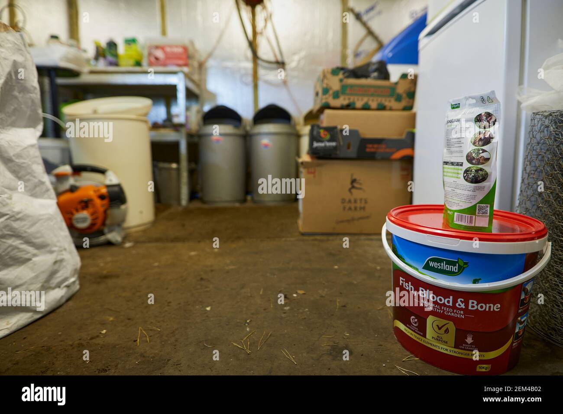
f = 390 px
Measured end to end, the cardboard box located at (x=351, y=194) is approximately 47 centimetres.
Measured end to end, the green and white packaging located at (x=470, y=161) is approximately 25 centimetres.
Measured end to end, the white plastic dustbin lid located at (x=110, y=106) is approximately 39 centimetres.
The black bin lid located at (x=221, y=116) lies at roughly 263 centimetres from the camera.
Measured from the camera, the closer of the westland fish blood & bone tub located at (x=462, y=288) and the cardboard box located at (x=351, y=194) is the westland fish blood & bone tub.
Between the green and white packaging located at (x=470, y=161) and the white plastic dustbin lid located at (x=110, y=106), the one that lies farther from the camera is the white plastic dustbin lid.
